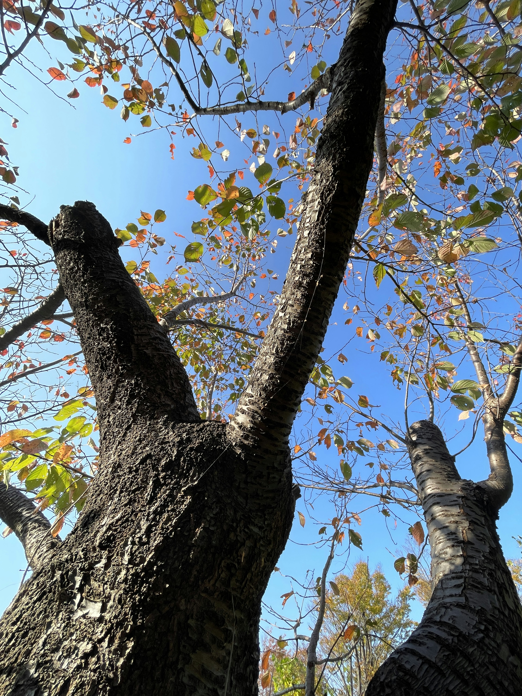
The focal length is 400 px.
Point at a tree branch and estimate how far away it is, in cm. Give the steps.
Position in the image: (116, 326)
Opposite edges: (66, 205), (156, 418)
Apparent size = √((156 - 66)² + (418 - 205)²) = 231 px
Physical size ≈ 55.1 cm
Depth = focal length · physical size / apparent size = 400 · 55.1 / 231 = 95.4 cm
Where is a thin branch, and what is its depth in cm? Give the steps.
Position in the image: (248, 104)
Opposite edges: (127, 21), (312, 102)
Apparent size = √((312 - 127)² + (102 - 21)²) = 202 px
Physical size ≈ 58.9 cm
Depth = focal length · physical size / apparent size = 400 · 58.9 / 202 = 116.6 cm
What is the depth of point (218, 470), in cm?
75.8
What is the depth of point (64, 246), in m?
1.046
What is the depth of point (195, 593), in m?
0.632
